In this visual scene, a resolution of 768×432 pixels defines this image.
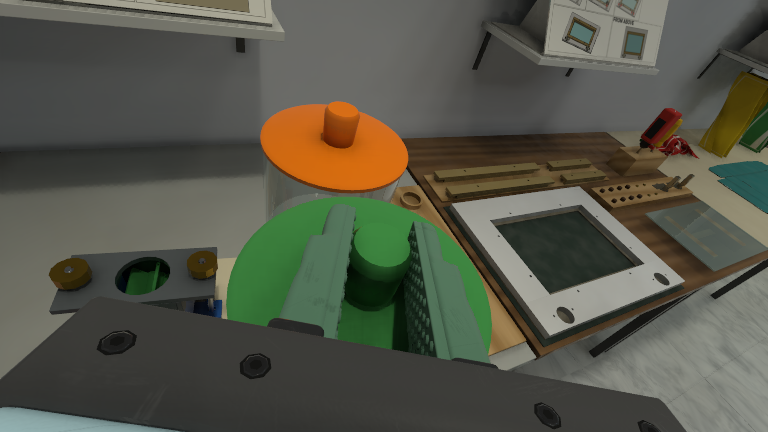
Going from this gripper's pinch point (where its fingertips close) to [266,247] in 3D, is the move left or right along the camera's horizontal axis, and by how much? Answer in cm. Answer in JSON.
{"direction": "left", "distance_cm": 4.9}

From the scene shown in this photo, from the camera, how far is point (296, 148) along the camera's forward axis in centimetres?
24.9

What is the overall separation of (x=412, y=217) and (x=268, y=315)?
89 mm

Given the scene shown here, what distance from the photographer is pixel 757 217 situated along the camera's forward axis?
1188mm

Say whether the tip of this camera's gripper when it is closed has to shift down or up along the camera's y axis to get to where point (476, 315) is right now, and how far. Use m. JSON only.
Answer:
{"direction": "down", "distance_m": 0.036}

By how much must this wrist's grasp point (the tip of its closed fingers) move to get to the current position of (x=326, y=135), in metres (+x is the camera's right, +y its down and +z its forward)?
(-0.041, -0.067, 0.105)

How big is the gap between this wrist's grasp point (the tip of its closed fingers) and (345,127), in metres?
0.122

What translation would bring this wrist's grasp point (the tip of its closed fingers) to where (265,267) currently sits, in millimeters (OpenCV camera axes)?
(-47, 14, -8)

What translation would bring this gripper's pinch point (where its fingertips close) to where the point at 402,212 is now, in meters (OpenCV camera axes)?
(0.012, -0.009, 0.036)

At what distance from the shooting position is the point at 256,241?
15.3cm

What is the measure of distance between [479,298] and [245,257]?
0.104 meters

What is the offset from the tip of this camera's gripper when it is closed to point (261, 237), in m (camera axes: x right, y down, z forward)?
(-0.053, 0.002, 0.002)

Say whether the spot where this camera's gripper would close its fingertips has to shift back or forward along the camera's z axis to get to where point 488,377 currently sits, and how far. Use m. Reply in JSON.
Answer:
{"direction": "back", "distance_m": 0.088}

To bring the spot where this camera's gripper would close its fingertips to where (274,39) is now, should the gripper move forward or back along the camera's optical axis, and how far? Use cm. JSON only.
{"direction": "forward", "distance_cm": 34.4}

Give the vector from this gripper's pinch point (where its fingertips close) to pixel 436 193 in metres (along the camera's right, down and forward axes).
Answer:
(0.131, -0.063, 0.700)

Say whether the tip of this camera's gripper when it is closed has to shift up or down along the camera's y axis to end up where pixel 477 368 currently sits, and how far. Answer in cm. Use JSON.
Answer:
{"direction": "down", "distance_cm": 2.1}

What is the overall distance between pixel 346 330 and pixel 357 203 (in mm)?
73

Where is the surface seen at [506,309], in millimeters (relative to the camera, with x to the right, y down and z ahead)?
(233, 178, 660)

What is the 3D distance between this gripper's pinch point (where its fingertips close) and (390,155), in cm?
13.1

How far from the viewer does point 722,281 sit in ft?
7.163
